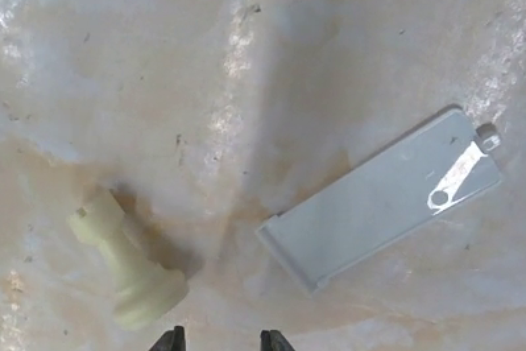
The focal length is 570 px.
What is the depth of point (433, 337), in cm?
17.2
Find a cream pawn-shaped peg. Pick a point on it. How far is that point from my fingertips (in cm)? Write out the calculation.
Where the fingertips would meet: at (222, 340), depth ≈ 14.9 cm
Cream pawn-shaped peg: at (149, 284), depth ≈ 16.5 cm
Ahead = object depth - fingertip depth = 16.5 - 14.9 = 1.6 cm
Right of the fingertips ≈ -2.1 cm
Down from the fingertips ≈ -1.4 cm
Straight-line distance = √(ahead² + right² + down²) = √(1.6² + (-2.1)² + (-1.4)²) = 3.0 cm
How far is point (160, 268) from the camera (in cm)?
16.9
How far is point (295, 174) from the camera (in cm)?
15.4
